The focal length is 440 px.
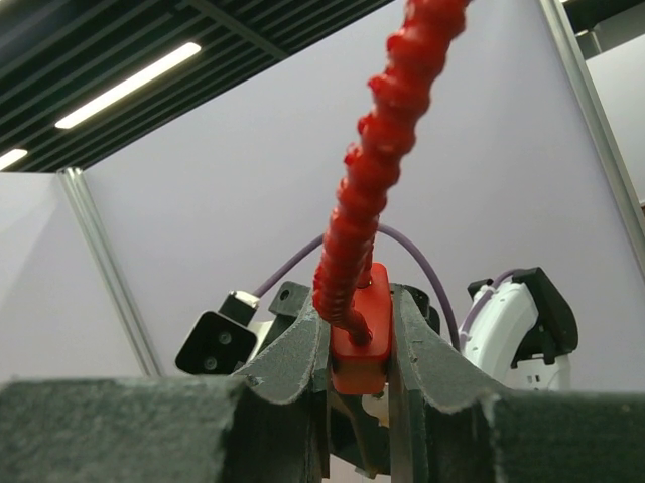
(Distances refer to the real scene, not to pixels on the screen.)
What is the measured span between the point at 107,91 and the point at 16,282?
99.12 inches

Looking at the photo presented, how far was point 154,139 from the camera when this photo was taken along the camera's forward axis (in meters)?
0.971

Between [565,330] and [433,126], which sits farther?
[433,126]

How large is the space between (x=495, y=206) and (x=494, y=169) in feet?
0.217

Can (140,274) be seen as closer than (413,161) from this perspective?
No

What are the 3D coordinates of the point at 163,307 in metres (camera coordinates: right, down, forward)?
(-0.348, 0.147, 1.009)

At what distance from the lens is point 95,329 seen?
0.956 m

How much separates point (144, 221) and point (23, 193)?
0.224 meters

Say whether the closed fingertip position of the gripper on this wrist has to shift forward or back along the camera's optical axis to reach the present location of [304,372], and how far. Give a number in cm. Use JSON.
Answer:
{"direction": "back", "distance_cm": 6.9}

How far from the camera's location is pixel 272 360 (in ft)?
0.285

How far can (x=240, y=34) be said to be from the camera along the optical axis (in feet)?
9.084

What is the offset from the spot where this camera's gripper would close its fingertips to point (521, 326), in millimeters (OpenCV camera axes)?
(203, 75, 308)

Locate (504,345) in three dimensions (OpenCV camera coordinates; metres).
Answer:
(0.187, 0.107, 0.427)

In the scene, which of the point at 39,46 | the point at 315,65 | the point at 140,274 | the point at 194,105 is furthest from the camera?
the point at 194,105

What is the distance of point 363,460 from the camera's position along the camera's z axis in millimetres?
210

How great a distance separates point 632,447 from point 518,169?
783 millimetres

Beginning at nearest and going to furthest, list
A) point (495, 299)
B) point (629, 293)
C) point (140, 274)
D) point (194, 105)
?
point (495, 299), point (629, 293), point (140, 274), point (194, 105)

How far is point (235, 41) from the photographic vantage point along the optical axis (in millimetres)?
2890

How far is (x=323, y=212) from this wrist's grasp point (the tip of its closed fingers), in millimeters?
720

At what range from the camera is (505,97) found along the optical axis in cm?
72.5

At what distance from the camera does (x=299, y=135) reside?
2.829ft

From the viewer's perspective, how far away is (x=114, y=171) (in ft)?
3.320

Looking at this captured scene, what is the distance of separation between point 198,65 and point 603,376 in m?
3.019

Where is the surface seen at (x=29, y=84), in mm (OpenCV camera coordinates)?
(-1702, -924, 2745)

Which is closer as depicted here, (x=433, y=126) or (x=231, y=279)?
(x=433, y=126)

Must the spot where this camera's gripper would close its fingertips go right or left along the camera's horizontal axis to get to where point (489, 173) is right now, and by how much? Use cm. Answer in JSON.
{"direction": "right", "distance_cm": 28.1}

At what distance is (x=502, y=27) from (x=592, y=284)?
18.52 inches
